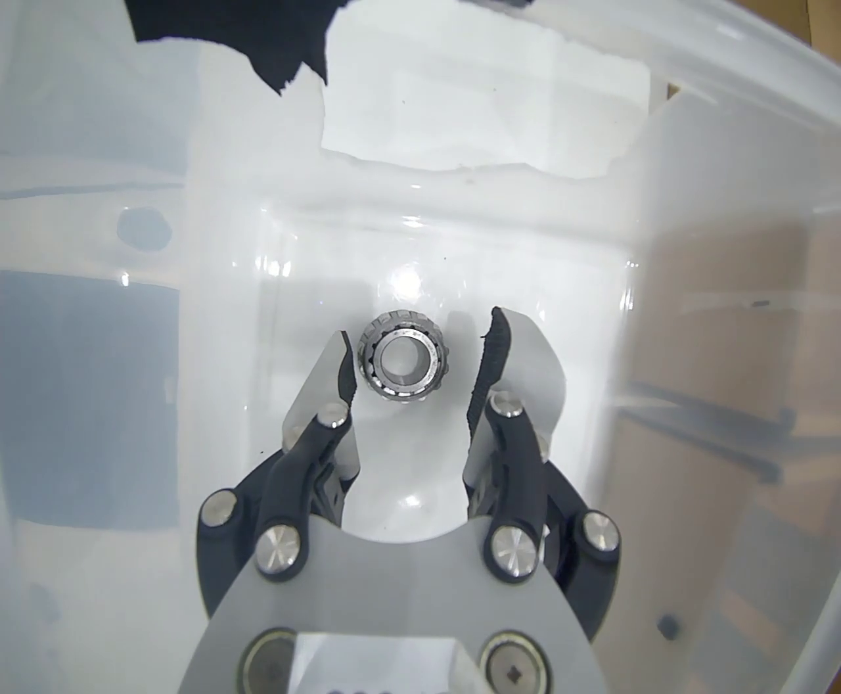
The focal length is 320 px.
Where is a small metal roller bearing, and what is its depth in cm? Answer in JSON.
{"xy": [403, 361], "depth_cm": 13.1}
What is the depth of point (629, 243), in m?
0.14
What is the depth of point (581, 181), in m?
0.14
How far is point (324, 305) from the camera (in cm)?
13.3
